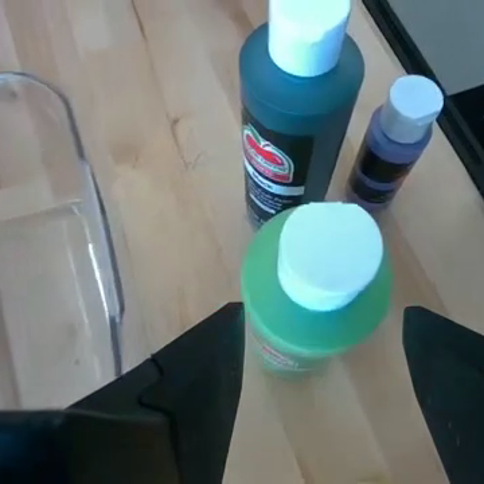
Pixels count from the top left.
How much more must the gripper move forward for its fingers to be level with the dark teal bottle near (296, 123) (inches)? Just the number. 3.0
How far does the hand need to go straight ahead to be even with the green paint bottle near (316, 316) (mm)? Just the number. 18
